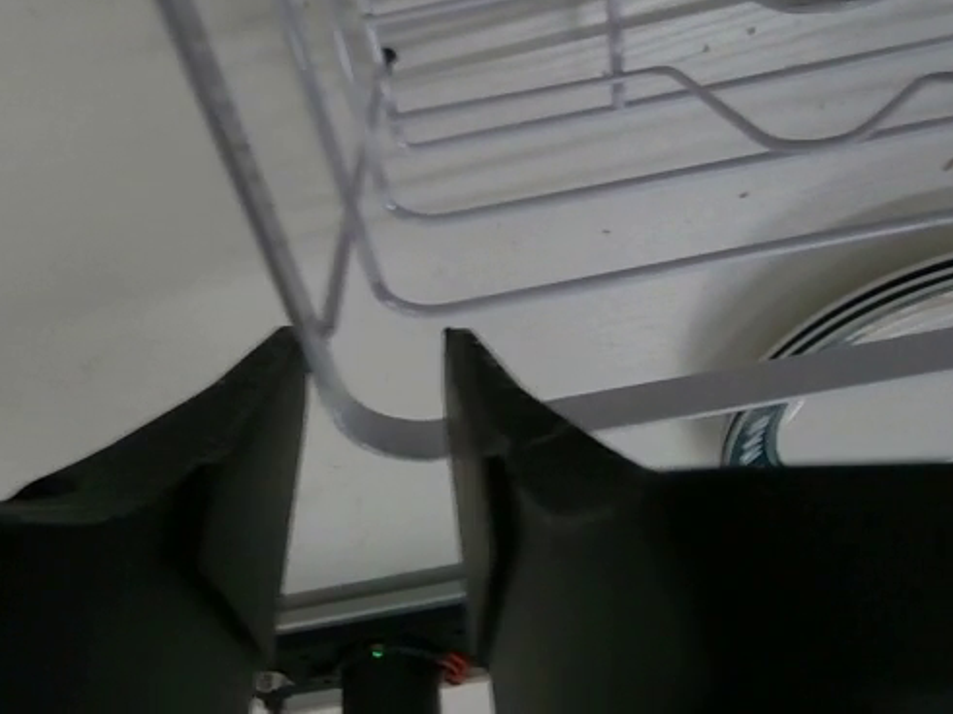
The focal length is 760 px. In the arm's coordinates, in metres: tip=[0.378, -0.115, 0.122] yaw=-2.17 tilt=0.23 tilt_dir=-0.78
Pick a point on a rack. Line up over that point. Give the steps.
Rack: at (393, 123)
Spot straight below the gripper: (366, 99)
Offset right in the picture ≈ 0.008 m
Offset up in the picture ≈ -0.009 m
Picture right, in the arm's axes = (cos(yaw), sin(yaw)) = (cos(-2.17), sin(-2.17)) = (-0.564, -0.826)
Picture up, in the arm's axes = (-sin(yaw), cos(yaw)) = (0.826, -0.564)
Move = offset right · picture right + offset up · picture up = 0.008 · (-0.564, -0.826) + (-0.009) · (0.826, -0.564) = (-0.012, -0.002) m
Target = tip + move = (0.378, -0.115) + (-0.012, -0.002) = (0.366, -0.117) m
Distance to move = √((-0.012)² + (-0.002)²) = 0.012 m
Lined up before the move (within 0.02 m)? 0.012 < 0.02, so yes
